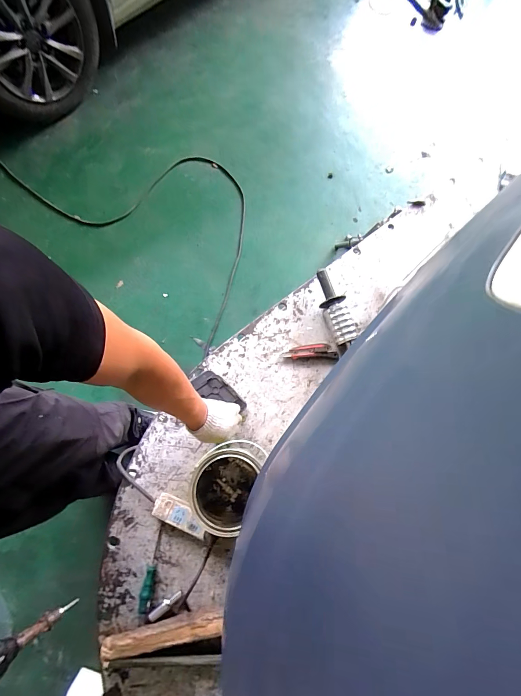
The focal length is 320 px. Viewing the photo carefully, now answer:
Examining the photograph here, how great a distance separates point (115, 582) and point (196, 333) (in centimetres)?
92.9

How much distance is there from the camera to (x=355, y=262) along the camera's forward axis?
963 millimetres

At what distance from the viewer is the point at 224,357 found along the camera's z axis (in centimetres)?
86.2

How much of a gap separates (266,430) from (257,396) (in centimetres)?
8.9

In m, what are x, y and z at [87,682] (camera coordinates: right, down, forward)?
(-0.570, 1.103, 1.050)

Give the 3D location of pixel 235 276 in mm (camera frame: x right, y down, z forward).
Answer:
(-120, -338, 1533)

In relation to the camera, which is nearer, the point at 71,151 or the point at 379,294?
the point at 379,294

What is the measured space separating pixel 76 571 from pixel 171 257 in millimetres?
1411

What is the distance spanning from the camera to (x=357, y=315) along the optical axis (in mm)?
934

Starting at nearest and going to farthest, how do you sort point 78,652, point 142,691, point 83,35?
point 142,691 → point 78,652 → point 83,35

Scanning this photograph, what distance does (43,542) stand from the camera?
1.19m

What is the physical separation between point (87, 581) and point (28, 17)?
88.19 inches

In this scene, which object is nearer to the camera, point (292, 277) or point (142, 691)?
point (142, 691)

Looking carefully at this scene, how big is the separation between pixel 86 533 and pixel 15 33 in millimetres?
1995

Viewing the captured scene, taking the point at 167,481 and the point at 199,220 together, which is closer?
the point at 167,481

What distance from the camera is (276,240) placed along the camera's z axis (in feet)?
5.38

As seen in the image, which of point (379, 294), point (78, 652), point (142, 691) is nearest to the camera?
point (142, 691)

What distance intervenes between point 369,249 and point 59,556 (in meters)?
1.53

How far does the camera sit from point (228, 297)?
150.3 centimetres

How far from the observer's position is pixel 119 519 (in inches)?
29.19

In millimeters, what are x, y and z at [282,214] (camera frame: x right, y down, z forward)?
(117, -705, 1717)

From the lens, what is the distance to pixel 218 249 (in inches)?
61.52

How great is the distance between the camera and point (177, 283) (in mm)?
1548
